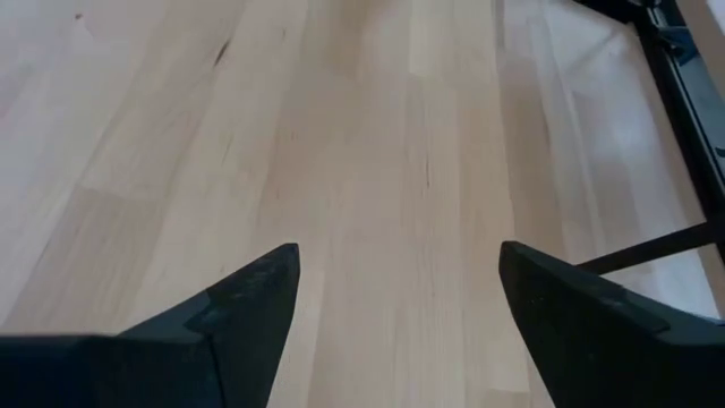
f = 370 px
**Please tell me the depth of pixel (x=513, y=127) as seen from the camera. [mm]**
The camera is 334 mm from pixel (x=513, y=127).

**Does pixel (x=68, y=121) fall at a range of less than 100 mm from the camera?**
No.

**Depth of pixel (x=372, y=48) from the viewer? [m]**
Maybe 0.317 m.

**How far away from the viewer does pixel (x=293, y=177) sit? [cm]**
The camera is 24.1 cm from pixel (x=293, y=177).

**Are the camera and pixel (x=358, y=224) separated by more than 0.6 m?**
No.

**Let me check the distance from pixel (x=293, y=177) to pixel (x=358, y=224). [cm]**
About 5.2 cm.

